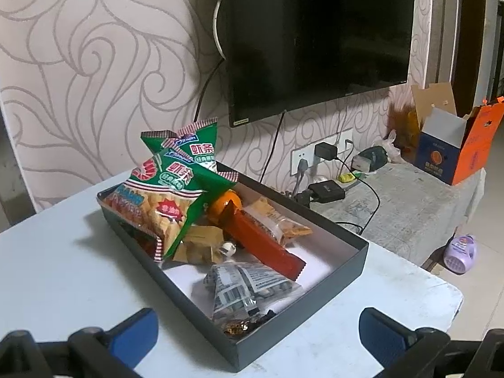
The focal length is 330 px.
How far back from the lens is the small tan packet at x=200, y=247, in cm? 33.7
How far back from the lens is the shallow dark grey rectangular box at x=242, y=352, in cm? 23.9
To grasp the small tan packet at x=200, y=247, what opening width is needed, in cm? 4.4
